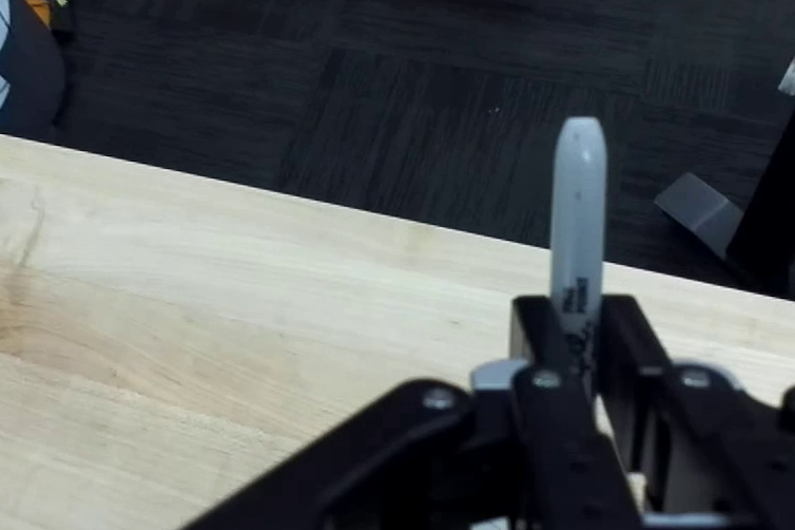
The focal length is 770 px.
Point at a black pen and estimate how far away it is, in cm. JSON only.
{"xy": [580, 226], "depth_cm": 16.0}
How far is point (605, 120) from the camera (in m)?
1.344
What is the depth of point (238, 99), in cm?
146.9
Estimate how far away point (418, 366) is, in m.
0.335
